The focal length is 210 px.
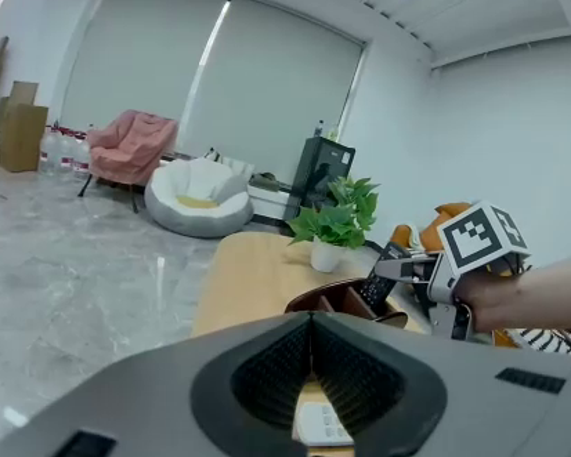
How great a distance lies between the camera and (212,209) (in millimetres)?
1626

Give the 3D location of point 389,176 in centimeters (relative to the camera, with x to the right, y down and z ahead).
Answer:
(133.2, -67.1, 244.4)

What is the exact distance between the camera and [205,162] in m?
1.984

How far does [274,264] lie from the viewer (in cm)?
58.9

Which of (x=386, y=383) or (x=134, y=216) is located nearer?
(x=386, y=383)

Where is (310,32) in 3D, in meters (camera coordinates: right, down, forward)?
(0.240, -2.323, 1.875)

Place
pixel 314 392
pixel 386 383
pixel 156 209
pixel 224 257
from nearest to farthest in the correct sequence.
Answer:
pixel 386 383 < pixel 314 392 < pixel 224 257 < pixel 156 209

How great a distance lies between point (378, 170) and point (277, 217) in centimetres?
139.1

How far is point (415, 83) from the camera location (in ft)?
6.795

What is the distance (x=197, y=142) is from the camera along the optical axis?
2166 mm

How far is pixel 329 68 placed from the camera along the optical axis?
6.761ft

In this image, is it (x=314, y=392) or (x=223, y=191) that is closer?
(x=314, y=392)

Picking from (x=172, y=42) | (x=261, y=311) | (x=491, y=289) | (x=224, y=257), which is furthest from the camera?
(x=172, y=42)

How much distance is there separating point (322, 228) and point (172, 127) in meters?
2.127

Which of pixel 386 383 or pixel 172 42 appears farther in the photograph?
pixel 172 42

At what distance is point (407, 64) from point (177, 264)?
3.304m

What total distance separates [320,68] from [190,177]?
1.922 metres

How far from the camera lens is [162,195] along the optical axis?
151.0 cm

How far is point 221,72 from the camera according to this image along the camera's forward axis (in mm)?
1934

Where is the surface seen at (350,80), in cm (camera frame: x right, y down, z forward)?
(77.3, -182.8, 214.3)

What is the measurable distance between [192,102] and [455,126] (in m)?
2.977

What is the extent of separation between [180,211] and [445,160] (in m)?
2.665

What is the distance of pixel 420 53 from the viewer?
6.145ft
